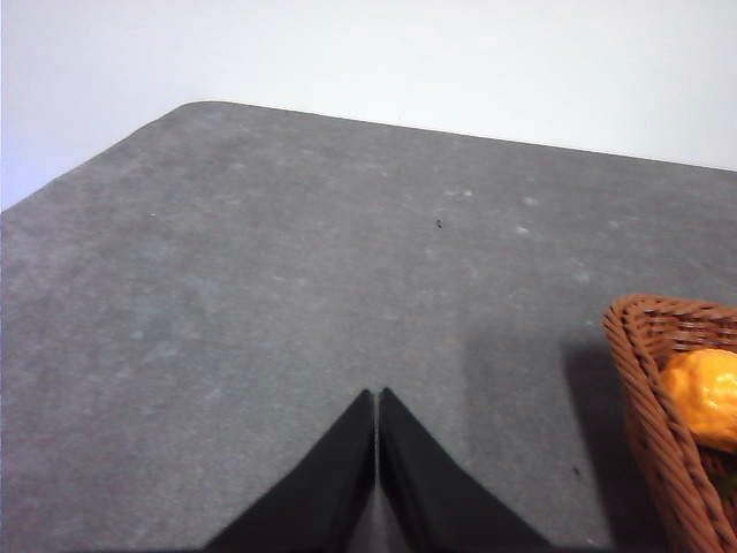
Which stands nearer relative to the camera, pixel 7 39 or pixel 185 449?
pixel 185 449

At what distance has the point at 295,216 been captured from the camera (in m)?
0.47

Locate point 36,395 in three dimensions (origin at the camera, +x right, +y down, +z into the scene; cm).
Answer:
(-17.7, 6.1, 26.8)

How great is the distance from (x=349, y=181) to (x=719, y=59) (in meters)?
0.50

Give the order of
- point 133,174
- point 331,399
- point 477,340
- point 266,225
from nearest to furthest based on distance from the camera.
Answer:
point 331,399, point 477,340, point 266,225, point 133,174

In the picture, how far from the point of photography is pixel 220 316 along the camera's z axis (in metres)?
0.34

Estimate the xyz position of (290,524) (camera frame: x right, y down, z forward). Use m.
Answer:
(-0.013, 0.035, 0.073)

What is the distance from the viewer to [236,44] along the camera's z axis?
69.3cm

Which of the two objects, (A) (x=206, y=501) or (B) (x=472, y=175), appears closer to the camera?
(A) (x=206, y=501)

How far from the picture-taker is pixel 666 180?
0.66m

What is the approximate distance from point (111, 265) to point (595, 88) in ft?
2.01

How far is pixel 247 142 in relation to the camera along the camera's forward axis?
611mm

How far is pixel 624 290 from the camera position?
42.0 centimetres

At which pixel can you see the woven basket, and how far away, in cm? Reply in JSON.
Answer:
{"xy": [650, 380], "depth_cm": 22.7}

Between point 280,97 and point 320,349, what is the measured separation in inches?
20.08

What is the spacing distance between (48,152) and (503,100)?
0.68m

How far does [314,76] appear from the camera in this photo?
2.318ft

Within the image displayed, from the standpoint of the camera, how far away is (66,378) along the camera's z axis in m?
0.28
